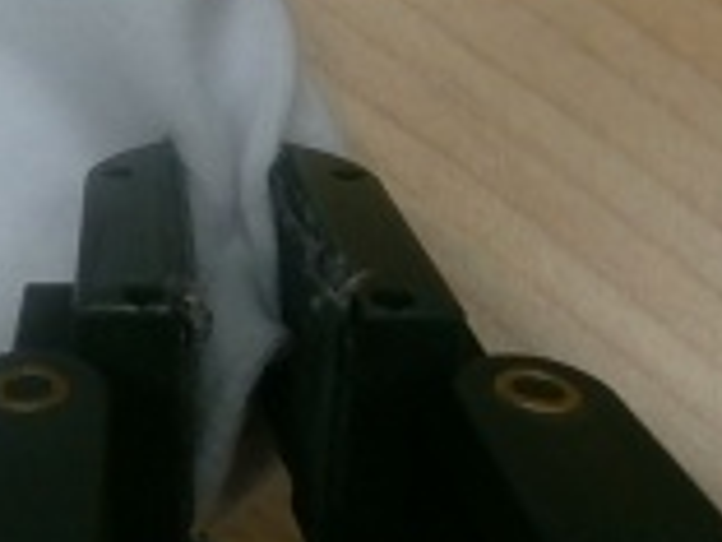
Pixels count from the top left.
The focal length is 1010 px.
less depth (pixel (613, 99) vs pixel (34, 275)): Pixel (34, 275)
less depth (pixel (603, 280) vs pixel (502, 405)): Pixel (502, 405)
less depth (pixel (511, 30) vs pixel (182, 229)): Pixel (182, 229)
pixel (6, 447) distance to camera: 6.3 centimeters
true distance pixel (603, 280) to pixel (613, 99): 2.3 centimeters
